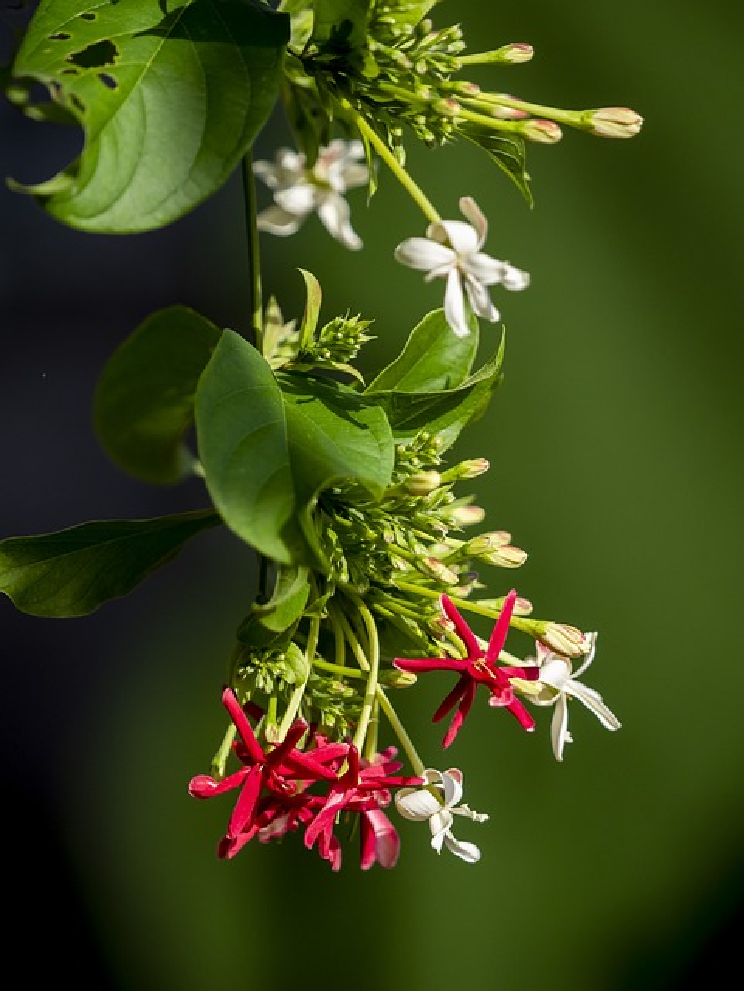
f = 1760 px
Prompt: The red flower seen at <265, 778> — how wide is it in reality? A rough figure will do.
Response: About 3 cm.

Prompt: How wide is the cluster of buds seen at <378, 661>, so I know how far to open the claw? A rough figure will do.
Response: About 7 cm.

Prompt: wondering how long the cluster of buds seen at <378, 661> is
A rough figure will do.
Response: About 11 cm.

